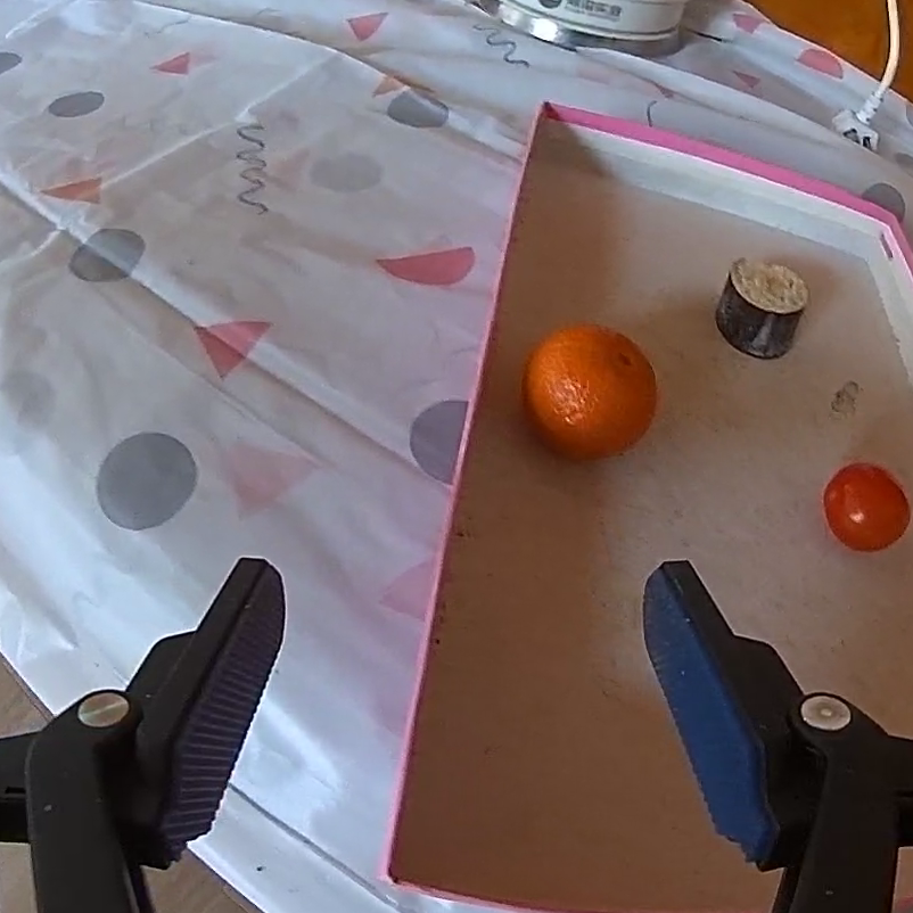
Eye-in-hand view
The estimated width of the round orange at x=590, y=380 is 0.037 metres.
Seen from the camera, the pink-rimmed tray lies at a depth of 0.147 metres.
